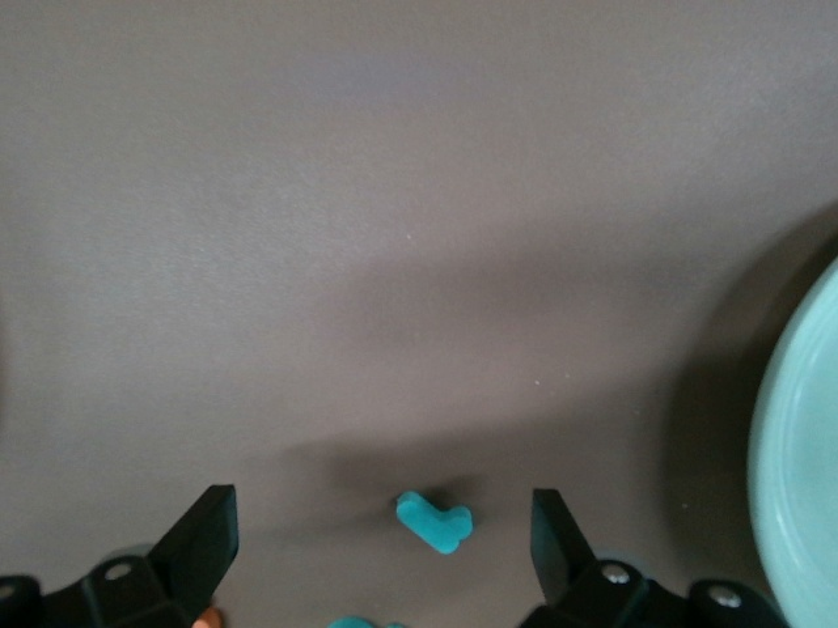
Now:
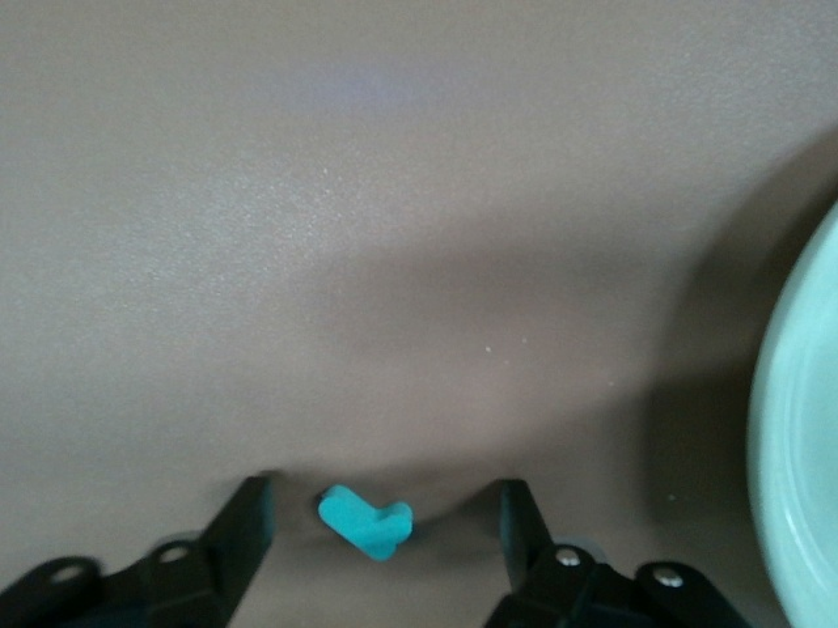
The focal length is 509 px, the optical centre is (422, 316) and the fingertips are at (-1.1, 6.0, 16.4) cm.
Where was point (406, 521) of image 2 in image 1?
[467, 521]
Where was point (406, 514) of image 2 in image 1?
[467, 516]
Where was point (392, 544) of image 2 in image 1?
[455, 540]
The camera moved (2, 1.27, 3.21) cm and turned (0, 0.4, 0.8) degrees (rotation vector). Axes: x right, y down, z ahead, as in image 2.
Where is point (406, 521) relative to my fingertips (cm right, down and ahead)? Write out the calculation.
Match in image 1: (467, 521)
Lens distortion: small
With the camera's turn undone = (467, 521) rotated by (0, -0.4, -0.8) degrees = (466, 520)
Shift in x = 466 - 406 = 60 px
Pixels from centre = 466 - 422 = 44 px
Depth = (focal length * move right - pixels from centre * move ahead) / shift = (509 * 2 - 44 * 3.21) / 60 = (1018 - 141.24) / 60 = 876.76 / 60 = 14.6 cm
Right of the camera = (x - centre x) * depth / focal length = (406 - 422) * 14.6 / 509 = -0.5 cm
Down from the camera = (y - centre y) * depth / focal length = (521 - 316) * 14.6 / 509 = 5.9 cm
Offset = (right, down, depth) - fingertips = (-0.5, 5.9, 14.6) - (-1.1, 6.0, 16.4) = (0.6, -0.1, -1.8) cm
Between the fingers? yes
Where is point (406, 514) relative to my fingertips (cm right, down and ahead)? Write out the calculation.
Match in image 1: (467, 516)
Lens distortion: small
With the camera's turn undone = (467, 516) rotated by (0, -0.4, -0.8) degrees = (466, 515)
Shift in x = 466 - 406 = 60 px
Pixels from centre = 466 - 422 = 44 px
Depth = (focal length * move right - pixels from centre * move ahead) / shift = (509 * 2 - 44 * 3.21) / 60 = (1018 - 141.24) / 60 = 876.76 / 60 = 14.6 cm
Right of the camera = (x - centre x) * depth / focal length = (406 - 422) * 14.6 / 509 = -0.5 cm
Down from the camera = (y - centre y) * depth / focal length = (514 - 316) * 14.6 / 509 = 5.7 cm
Offset = (right, down, depth) - fingertips = (-0.5, 5.7, 14.6) - (-1.1, 6.0, 16.4) = (0.6, -0.3, -1.8) cm
Between the fingers? yes
